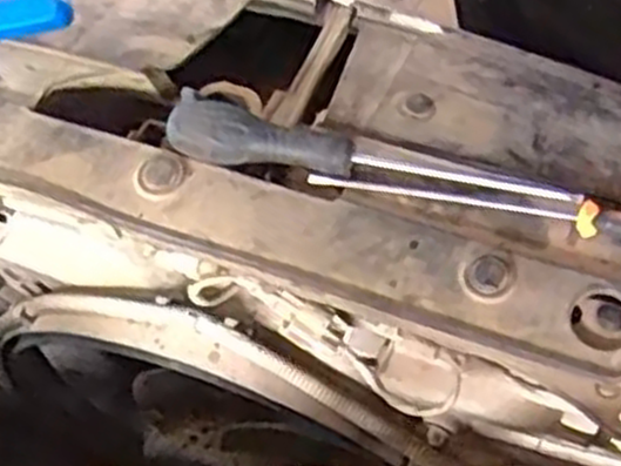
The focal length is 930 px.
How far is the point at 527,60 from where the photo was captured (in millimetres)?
563

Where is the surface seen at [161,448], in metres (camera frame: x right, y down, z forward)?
(-0.115, 0.167, 0.728)

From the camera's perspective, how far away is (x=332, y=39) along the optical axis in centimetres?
57.1

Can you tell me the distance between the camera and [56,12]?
1.837 feet

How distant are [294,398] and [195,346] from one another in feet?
0.23

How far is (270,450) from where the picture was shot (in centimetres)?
68.3

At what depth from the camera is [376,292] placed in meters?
0.47

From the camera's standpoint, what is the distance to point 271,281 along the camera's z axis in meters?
0.49

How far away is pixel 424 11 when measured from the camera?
1.72m

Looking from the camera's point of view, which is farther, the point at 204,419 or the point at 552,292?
the point at 204,419

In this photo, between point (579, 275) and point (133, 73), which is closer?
point (579, 275)

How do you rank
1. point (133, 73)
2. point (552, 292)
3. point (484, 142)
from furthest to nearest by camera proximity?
point (133, 73) → point (484, 142) → point (552, 292)

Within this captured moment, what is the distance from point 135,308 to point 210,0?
0.20 m

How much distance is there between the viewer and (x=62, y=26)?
0.57 meters

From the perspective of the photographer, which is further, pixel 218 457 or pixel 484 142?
pixel 218 457

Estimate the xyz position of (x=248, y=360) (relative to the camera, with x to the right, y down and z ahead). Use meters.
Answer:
(-0.038, 0.079, 0.577)

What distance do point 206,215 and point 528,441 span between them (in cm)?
24.0

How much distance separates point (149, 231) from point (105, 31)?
0.16m

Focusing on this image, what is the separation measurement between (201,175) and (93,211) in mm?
62

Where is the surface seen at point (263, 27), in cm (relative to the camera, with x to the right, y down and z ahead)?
(-3.3, -14.7, 66.3)

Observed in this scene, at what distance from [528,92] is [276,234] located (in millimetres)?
174

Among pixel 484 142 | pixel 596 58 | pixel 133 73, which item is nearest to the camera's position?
pixel 484 142

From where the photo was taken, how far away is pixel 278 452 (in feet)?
2.24
